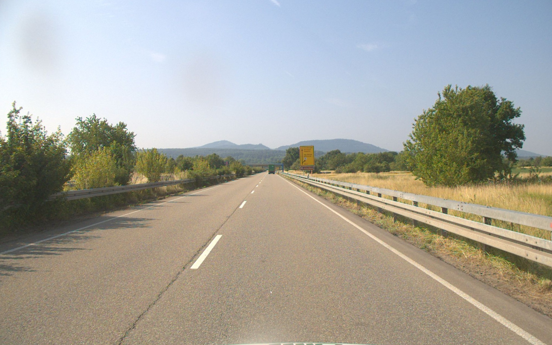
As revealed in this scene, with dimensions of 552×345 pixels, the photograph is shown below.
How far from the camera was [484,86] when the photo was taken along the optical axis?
5308 cm

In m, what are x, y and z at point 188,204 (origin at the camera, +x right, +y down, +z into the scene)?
(-3.84, 1.33, 20.48)

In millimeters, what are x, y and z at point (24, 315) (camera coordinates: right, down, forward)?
(-2650, 1443, 4961)

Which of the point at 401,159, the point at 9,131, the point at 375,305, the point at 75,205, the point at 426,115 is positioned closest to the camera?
the point at 375,305

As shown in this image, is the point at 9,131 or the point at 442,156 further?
the point at 442,156

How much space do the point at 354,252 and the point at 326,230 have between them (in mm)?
3276

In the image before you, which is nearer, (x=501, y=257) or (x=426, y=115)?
(x=501, y=257)

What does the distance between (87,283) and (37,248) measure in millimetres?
3487

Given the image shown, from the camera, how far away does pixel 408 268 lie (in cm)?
728

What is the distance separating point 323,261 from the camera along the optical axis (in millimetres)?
7853

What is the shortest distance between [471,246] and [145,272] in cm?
572

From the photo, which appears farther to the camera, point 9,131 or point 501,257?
point 9,131

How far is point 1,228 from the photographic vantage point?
11.5 m

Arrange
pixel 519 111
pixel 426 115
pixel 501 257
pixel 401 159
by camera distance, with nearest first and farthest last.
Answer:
pixel 501 257 → pixel 401 159 → pixel 426 115 → pixel 519 111

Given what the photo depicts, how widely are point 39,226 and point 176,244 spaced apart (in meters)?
5.93

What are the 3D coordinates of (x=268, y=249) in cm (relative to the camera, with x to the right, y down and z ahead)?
(-14, 142, 905)

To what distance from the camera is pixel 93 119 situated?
3160 inches

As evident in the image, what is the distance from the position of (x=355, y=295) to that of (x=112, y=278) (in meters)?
3.40

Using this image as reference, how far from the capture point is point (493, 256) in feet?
25.5

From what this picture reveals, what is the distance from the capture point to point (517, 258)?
23.4 feet

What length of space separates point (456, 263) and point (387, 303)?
3334 mm

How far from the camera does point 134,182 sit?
24.1 meters

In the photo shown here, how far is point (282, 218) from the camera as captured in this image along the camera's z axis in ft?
48.9
